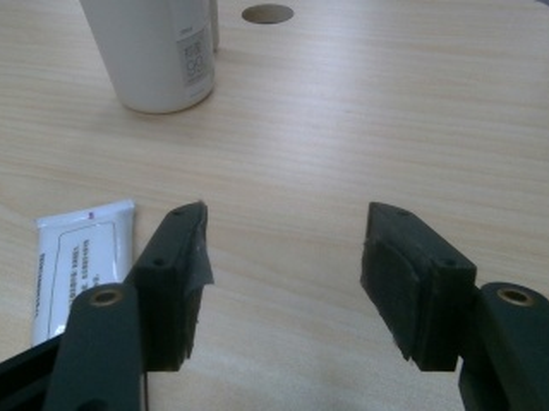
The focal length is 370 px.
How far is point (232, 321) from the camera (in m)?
0.150
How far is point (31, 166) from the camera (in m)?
0.219
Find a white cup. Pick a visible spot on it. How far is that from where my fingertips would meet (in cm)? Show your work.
Where the fingertips would meet: pixel (281, 234), depth ≈ 11.2 cm
White cup: pixel (151, 33), depth ≈ 20.1 cm
Ahead = object depth − fingertip depth = 20.1 − 11.2 = 8.9 cm
Right of the fingertips ≈ -6.3 cm
Down from the fingertips ≈ -10.2 cm
Straight-line distance = √(ahead² + right² + down²) = √(8.9² + (-6.3)² + (-10.2)²) = 14.9 cm
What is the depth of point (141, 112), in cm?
24.7
